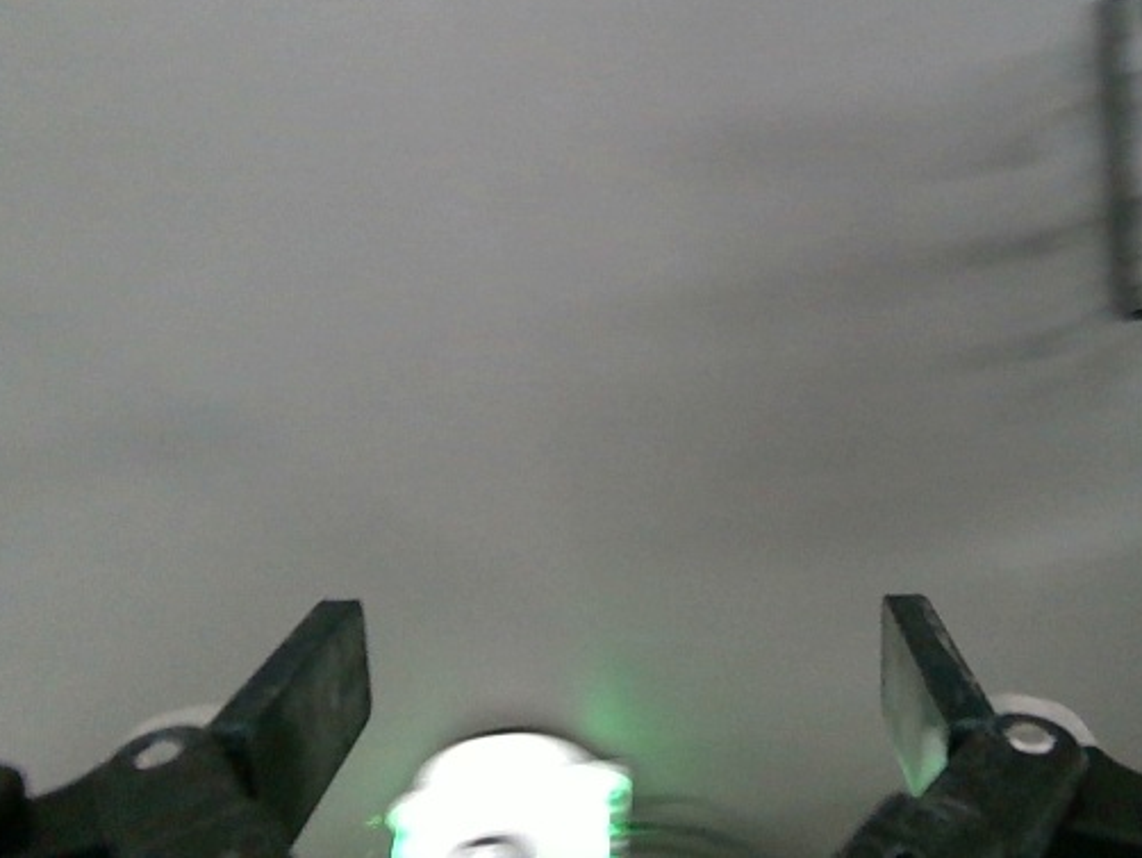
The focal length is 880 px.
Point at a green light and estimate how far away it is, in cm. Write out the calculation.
Pixel: (508, 802)
Edges: (401, 794), (631, 794)
Apparent size = 631 − 401 = 230 px
Real size ≈ 19.5 cm
Depth = focal length × real size ÷ apparent size = 880 × 19.5 ÷ 230 = 74.6 cm
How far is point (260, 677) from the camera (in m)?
0.12
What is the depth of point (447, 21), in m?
0.51
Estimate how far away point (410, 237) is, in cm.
56.0
